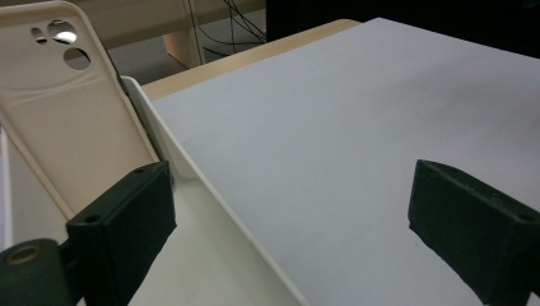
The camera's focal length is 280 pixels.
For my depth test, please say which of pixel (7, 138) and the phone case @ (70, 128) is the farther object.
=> the phone case @ (70, 128)
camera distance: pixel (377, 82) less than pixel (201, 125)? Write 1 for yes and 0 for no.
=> 0
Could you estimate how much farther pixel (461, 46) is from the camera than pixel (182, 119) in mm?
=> 131 mm
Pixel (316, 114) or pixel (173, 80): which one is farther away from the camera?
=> pixel (173, 80)
